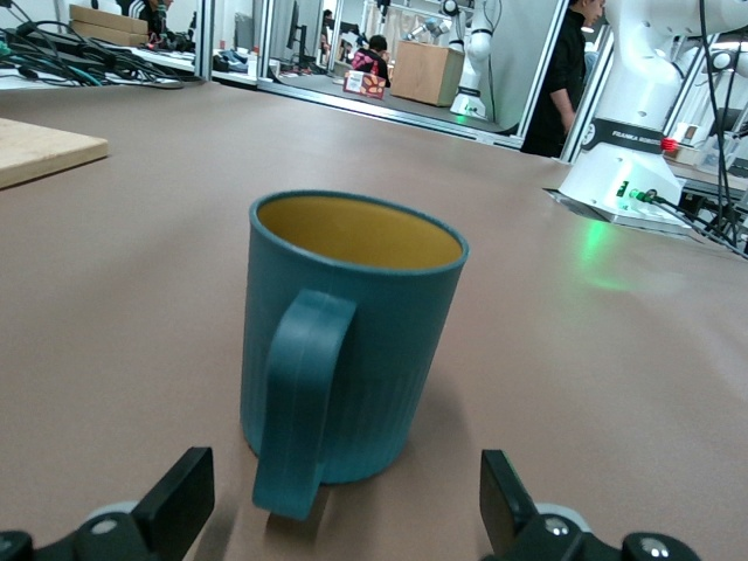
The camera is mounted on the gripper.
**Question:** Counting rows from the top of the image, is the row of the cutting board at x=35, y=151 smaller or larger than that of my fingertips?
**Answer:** smaller

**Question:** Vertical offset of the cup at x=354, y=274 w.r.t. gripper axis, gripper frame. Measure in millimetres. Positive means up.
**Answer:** +68

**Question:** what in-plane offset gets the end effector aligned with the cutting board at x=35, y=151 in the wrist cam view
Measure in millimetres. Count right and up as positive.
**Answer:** [-305, +163]

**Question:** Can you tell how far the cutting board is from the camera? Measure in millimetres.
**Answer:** 414

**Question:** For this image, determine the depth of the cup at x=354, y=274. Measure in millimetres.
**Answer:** 130

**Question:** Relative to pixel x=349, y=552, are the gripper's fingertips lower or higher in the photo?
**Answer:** higher

